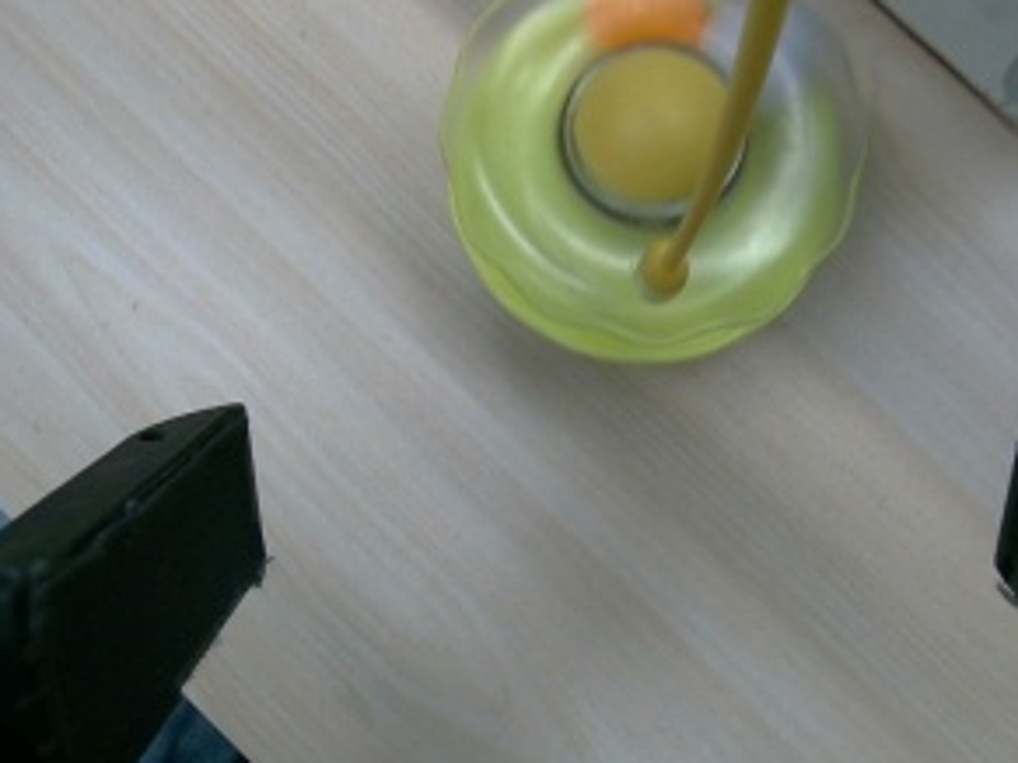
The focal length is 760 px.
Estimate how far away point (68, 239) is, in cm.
21.4
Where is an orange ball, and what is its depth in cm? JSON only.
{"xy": [648, 1], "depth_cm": 15.3}
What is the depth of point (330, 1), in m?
0.21
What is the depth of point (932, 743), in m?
0.20
